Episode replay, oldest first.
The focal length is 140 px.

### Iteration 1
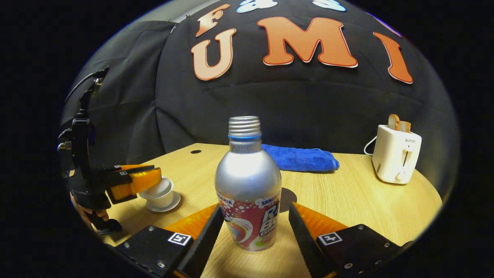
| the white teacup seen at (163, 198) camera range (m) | 0.197 |

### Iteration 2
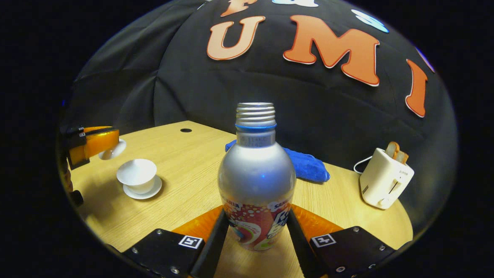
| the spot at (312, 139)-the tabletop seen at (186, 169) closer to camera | tabletop seen at (186, 169) |

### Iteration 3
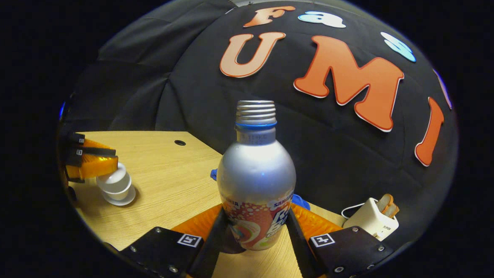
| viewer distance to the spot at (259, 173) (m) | 0.080 |
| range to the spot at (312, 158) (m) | 0.405 |
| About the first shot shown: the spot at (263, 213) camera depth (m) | 0.097 |
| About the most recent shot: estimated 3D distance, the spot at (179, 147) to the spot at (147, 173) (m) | 0.240 |
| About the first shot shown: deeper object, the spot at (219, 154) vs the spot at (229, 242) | spot at (219, 154) |
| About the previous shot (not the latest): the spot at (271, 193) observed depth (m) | 0.076 |
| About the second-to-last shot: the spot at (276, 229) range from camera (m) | 0.095 |
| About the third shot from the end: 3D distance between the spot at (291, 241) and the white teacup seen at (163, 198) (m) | 0.236 |
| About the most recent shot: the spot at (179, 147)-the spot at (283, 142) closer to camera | spot at (283, 142) |
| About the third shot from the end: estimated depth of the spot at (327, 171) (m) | 0.323 |
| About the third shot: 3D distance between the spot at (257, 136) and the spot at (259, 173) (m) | 0.026 |
